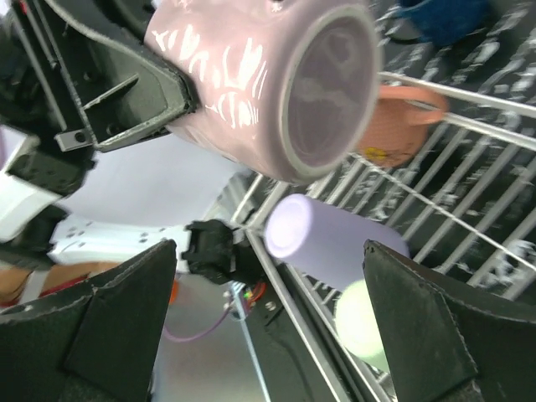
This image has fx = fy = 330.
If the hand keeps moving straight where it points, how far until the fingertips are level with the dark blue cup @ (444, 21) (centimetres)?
35.6
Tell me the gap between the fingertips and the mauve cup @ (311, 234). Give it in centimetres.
12.4
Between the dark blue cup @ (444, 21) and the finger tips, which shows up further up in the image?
the dark blue cup @ (444, 21)
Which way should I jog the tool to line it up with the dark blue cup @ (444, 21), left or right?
right
